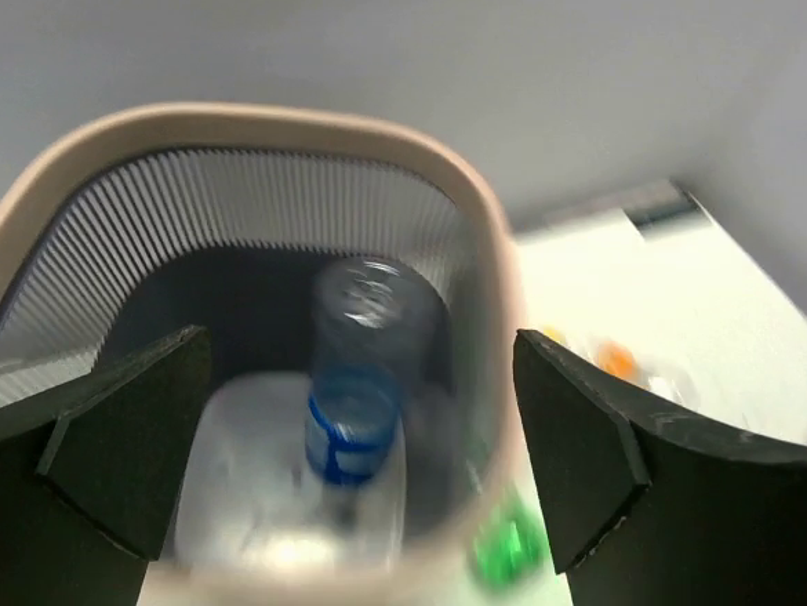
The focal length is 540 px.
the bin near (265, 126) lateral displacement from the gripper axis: left 6.5 cm
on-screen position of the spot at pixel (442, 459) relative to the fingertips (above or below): below
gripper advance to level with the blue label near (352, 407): 9.6 cm
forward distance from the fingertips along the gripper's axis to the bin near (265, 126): 20.0 cm
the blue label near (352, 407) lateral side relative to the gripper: left
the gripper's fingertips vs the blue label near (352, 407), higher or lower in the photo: higher
